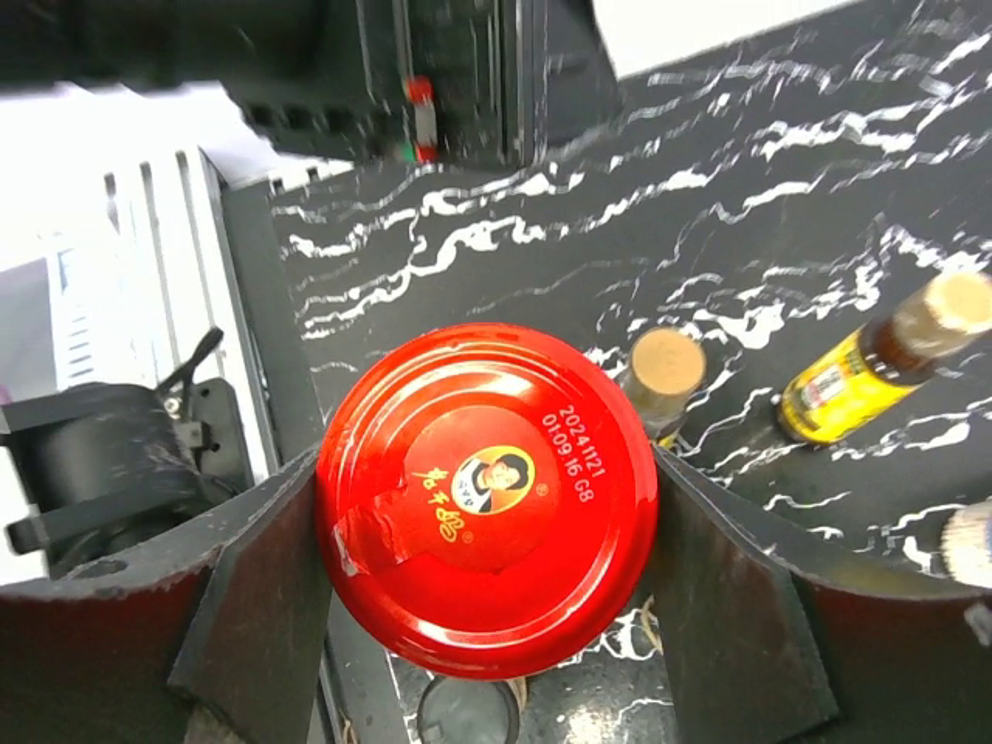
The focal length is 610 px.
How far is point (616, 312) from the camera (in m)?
0.411
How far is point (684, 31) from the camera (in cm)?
49.9
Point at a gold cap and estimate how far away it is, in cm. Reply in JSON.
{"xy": [949, 313], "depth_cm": 23.5}
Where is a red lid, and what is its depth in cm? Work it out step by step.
Location: (487, 487)
Endpoints: (487, 324), (487, 678)
Span in the image = 678 - 324 = 354 px
True span ≈ 6.5 cm
Distance from the camera = focal length * true span / span in the image = 610 * 6.5 / 354 = 11.2 cm
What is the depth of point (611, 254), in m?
0.427
